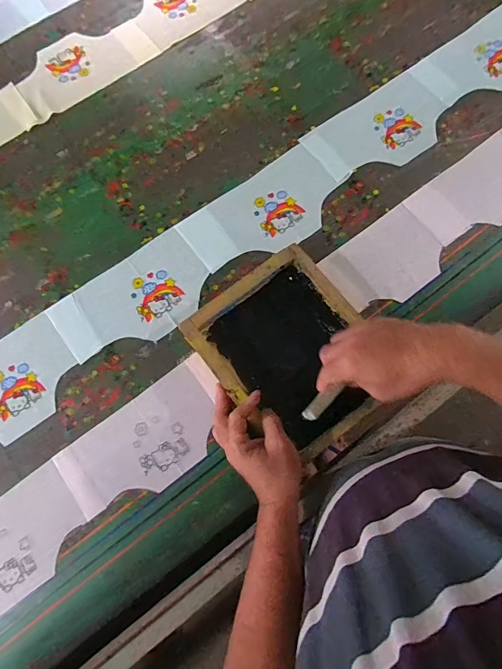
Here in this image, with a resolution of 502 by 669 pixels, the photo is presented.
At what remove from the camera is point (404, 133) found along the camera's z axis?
2.291ft

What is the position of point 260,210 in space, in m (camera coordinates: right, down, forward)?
(0.017, -0.214, 0.665)

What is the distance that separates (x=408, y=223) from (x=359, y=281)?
5.49 inches

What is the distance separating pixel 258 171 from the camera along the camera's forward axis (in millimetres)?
687

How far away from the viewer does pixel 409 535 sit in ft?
1.119

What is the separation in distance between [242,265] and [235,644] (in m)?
0.503

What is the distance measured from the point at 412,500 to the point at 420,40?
2.865 feet

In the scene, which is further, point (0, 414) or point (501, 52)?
point (501, 52)

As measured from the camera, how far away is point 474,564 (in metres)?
0.282

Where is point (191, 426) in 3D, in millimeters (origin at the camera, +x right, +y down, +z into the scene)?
(-90, 138, 580)

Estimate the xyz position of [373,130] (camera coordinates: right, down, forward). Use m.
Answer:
(0.223, -0.370, 0.698)

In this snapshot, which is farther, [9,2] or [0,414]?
[9,2]

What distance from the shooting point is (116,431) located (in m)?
0.572

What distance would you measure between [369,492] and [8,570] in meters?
0.497

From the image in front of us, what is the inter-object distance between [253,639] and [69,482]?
0.322 metres

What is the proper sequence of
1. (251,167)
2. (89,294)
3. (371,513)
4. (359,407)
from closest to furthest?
(371,513) < (359,407) < (89,294) < (251,167)

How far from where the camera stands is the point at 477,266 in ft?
2.094

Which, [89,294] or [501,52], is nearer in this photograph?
[89,294]

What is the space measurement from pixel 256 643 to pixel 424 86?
2.964ft

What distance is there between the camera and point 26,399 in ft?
1.939

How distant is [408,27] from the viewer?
0.784 meters

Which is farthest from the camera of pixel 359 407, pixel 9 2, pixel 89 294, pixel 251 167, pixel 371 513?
pixel 9 2

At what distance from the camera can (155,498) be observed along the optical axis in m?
0.562
